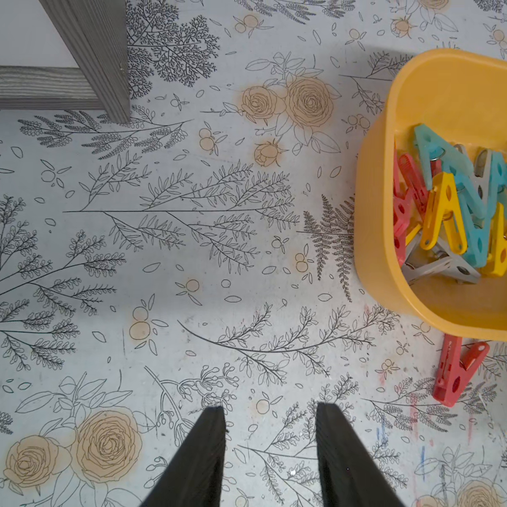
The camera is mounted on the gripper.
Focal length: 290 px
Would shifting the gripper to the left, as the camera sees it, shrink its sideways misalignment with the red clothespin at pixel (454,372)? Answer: no
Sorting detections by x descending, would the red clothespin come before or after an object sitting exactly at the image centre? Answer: before
